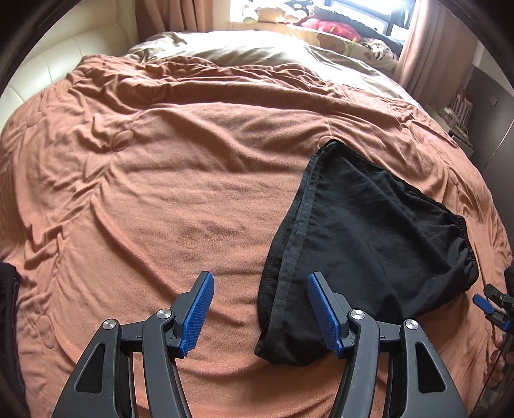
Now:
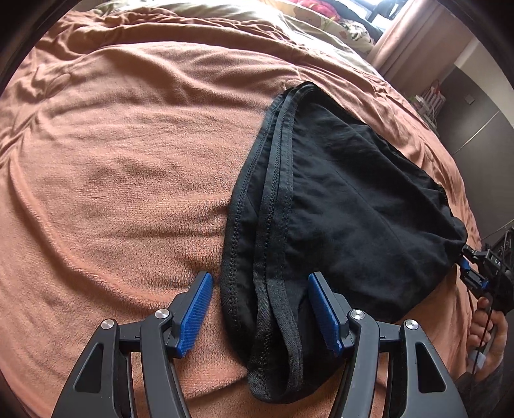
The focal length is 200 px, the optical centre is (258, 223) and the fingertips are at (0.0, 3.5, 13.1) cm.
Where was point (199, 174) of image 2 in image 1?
[260, 233]
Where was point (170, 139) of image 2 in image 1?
[237, 205]
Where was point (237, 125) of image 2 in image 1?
[284, 189]
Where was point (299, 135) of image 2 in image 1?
[322, 189]
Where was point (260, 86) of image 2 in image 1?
[298, 148]
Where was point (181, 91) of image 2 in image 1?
[239, 160]
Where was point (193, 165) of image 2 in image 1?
[256, 226]
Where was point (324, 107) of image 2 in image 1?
[347, 160]
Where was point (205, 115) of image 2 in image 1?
[259, 182]
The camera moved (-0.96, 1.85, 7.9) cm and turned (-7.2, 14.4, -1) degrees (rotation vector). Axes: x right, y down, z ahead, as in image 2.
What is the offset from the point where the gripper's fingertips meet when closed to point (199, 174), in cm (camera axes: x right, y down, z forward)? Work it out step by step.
In image 1: (260, 233)
Lens distortion: too large to triangulate
Depth ≈ 13.8 cm
Right of the camera ≈ -4.3 cm
Down from the camera ≈ -3.5 cm
From the fingertips = (right, down, depth) − fingertips = (-4.3, -3.5, 13.8) − (0.0, 3.5, 13.1) = (-4.3, -7.0, 0.7) cm
Between the fingers? no
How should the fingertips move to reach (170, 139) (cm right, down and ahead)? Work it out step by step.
In image 1: (237, 205)
Lens distortion: too large to triangulate
Depth ≈ 14.6 cm
Right of the camera ≈ -7.4 cm
Down from the camera ≈ -7.1 cm
From the fingertips = (right, down, depth) − fingertips = (-7.4, -7.1, 14.6) − (0.0, 3.5, 13.1) = (-7.4, -10.6, 1.5) cm
Between the fingers? no
